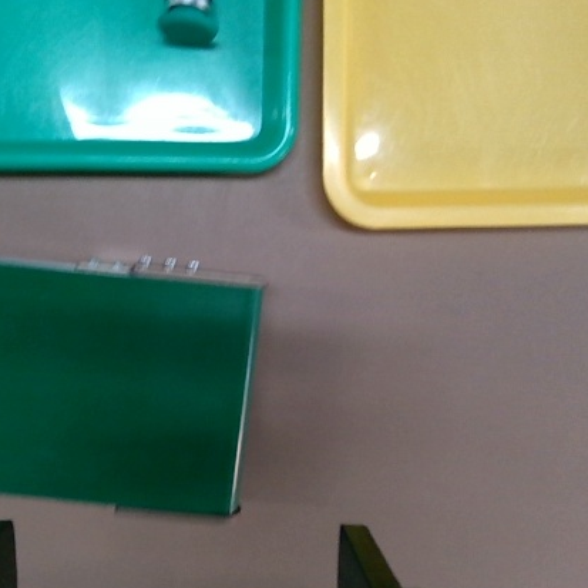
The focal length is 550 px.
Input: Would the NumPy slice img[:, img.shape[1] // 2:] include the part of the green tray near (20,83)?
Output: no
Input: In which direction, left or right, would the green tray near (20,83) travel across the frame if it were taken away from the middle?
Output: left
